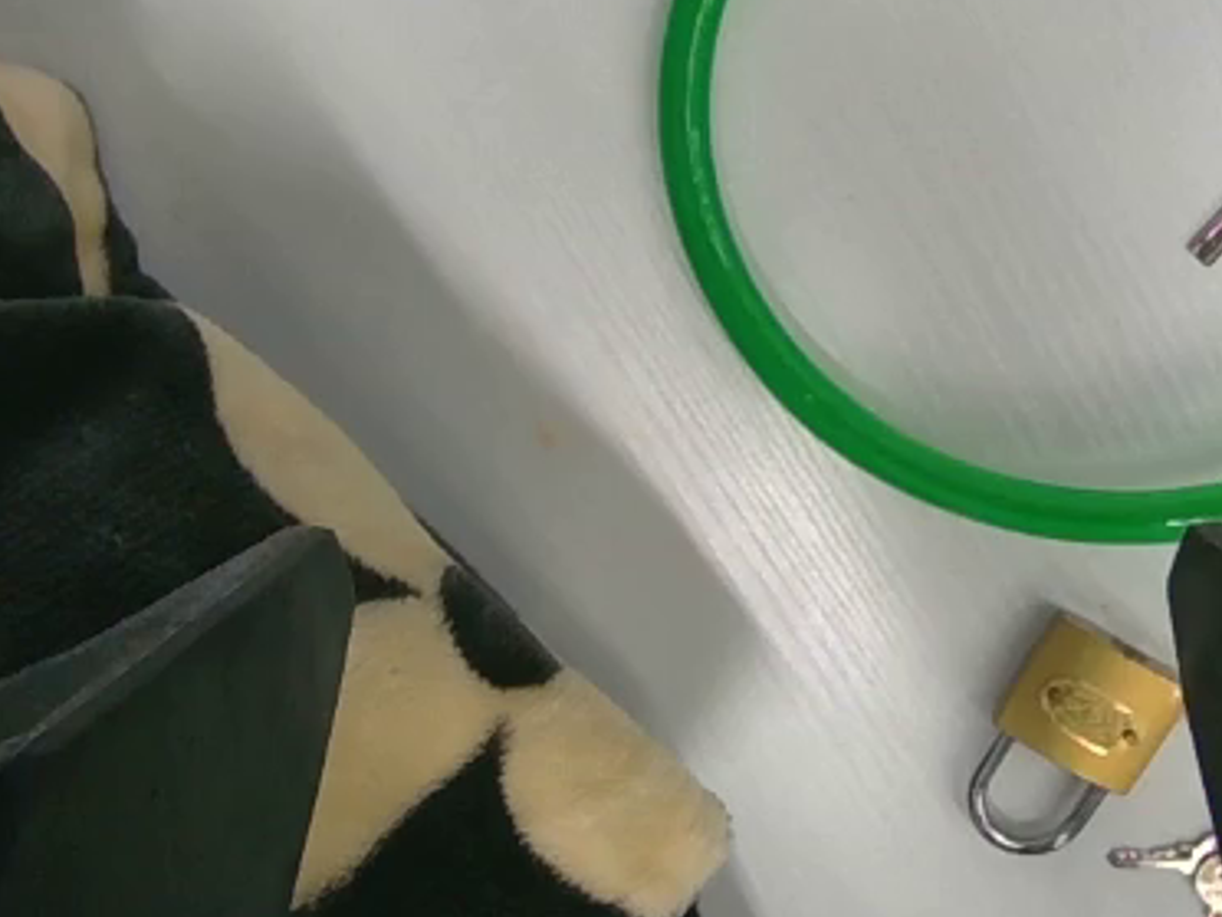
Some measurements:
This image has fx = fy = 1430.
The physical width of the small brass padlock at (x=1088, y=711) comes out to 3.4 centimeters.
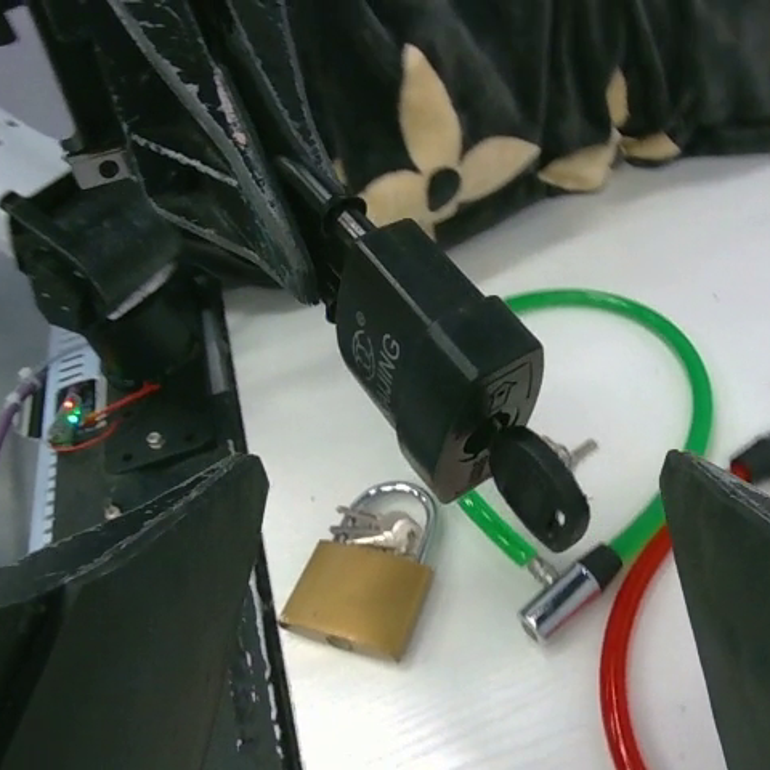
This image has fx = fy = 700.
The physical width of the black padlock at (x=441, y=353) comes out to 5.5 centimeters.
